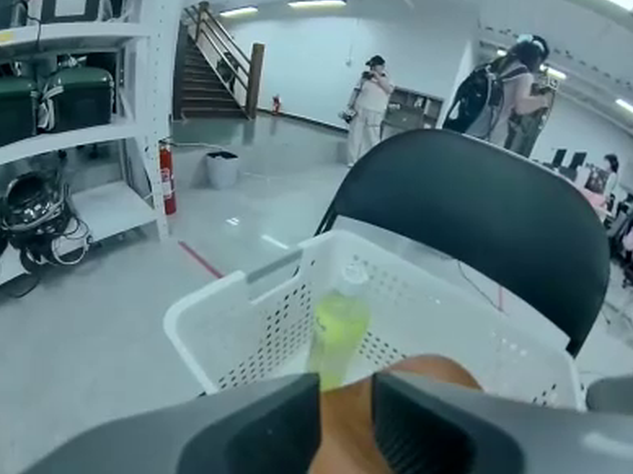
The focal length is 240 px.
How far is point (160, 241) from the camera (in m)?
1.133
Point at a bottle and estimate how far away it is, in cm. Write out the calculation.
Pixel: (341, 315)
Edges: (315, 324), (367, 330)
Apparent size = sqrt((367 - 315)^2 + (330 - 324)^2) = 52 px
Actual size ≈ 5.8 cm
Depth = focal length * actual size / apparent size = 240 * 5.8 / 52 = 26.8 cm
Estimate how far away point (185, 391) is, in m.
0.630
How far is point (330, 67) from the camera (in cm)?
386.2
